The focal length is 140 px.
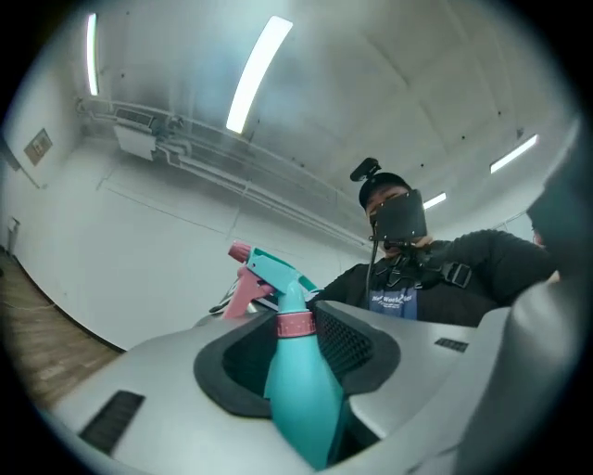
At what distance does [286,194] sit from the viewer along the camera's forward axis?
3.28 m

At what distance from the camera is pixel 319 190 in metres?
3.46

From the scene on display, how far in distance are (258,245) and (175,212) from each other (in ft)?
5.26

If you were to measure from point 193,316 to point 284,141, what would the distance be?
3.43m

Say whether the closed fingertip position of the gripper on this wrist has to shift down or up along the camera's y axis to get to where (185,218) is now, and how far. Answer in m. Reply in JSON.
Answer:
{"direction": "up", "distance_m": 0.321}

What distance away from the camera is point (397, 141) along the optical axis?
6.836ft

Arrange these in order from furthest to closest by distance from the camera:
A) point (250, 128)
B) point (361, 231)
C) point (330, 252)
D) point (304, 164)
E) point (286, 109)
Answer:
point (361, 231) → point (330, 252) → point (304, 164) → point (250, 128) → point (286, 109)

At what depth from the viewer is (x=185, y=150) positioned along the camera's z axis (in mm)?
1791

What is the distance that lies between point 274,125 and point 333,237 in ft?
9.97

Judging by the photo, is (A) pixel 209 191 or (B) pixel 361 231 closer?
(A) pixel 209 191

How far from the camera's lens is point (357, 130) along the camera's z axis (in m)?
2.11

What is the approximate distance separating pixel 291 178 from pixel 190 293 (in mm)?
3006

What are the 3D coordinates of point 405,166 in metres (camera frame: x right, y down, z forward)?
(2.459, -1.528, 2.517)

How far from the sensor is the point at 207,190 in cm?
240.4

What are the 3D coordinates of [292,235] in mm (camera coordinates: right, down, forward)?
(-95, 25, 3133)

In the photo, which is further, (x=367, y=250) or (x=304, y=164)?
(x=367, y=250)

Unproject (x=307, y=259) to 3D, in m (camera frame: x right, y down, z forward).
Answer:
(0.239, 0.568, 3.106)

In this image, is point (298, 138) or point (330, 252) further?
point (330, 252)

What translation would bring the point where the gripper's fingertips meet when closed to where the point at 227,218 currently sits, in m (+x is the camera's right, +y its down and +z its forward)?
(-1.300, -0.345, 2.348)

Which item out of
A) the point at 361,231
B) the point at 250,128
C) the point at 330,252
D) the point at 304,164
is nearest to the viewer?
the point at 250,128

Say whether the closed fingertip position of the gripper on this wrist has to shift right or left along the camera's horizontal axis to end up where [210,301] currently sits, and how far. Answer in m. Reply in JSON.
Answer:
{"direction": "left", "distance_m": 1.322}

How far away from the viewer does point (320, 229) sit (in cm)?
315.6

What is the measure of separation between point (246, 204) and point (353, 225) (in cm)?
315.7

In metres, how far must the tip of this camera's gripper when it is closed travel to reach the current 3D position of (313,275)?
3.07

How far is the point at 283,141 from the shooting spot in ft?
8.15

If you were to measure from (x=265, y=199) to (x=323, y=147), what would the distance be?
5.220 ft

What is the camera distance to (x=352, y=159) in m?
2.66
